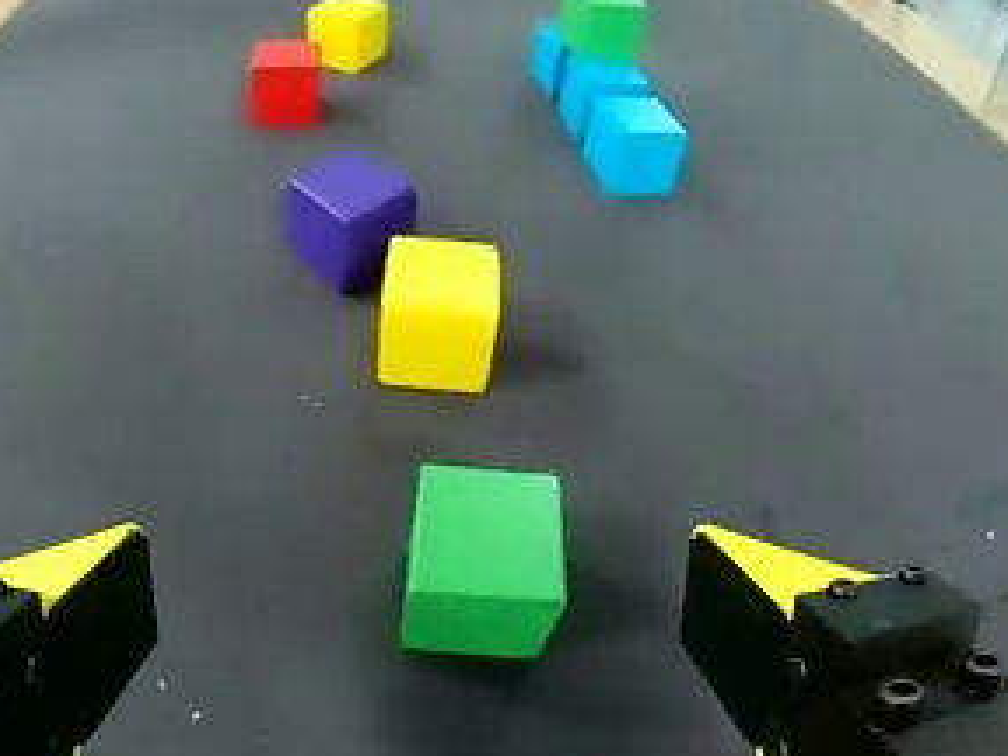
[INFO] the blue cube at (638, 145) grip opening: 41 mm
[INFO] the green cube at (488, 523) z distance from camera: 137 mm
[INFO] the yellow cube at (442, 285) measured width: 30 mm
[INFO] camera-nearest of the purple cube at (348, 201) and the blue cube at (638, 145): The purple cube
